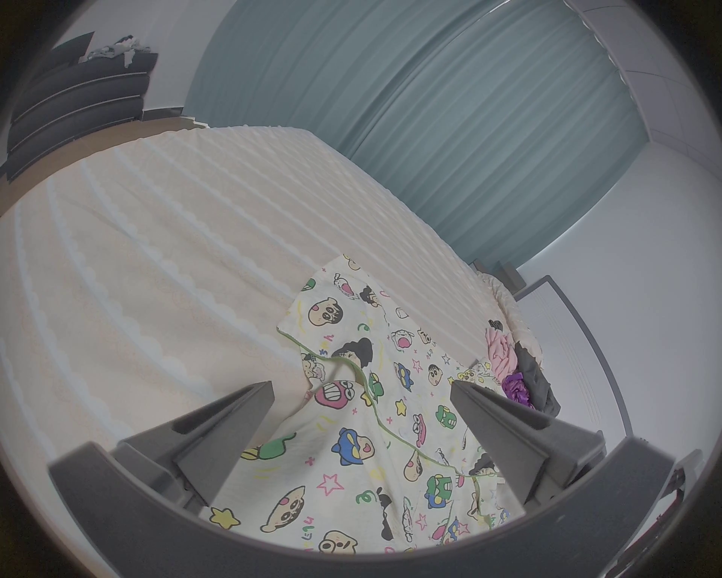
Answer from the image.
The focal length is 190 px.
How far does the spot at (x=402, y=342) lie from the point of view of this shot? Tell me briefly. Along the camera's viewing axis, the spot at (x=402, y=342) is 332 millimetres out.
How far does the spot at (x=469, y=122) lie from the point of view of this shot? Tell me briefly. Along the camera's viewing axis, the spot at (x=469, y=122) is 908 millimetres out.
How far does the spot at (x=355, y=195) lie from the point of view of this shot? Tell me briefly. Along the camera's viewing axis, the spot at (x=355, y=195) is 642 millimetres out.
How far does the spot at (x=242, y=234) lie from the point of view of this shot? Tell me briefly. Along the camera's viewing axis, the spot at (x=242, y=234) is 257 millimetres out.
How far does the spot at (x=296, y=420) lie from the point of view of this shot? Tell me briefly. Along the camera's viewing axis, the spot at (x=296, y=420) is 138 millimetres out.
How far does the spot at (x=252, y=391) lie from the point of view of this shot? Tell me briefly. Along the camera's viewing axis, the spot at (x=252, y=391) is 79 millimetres out.
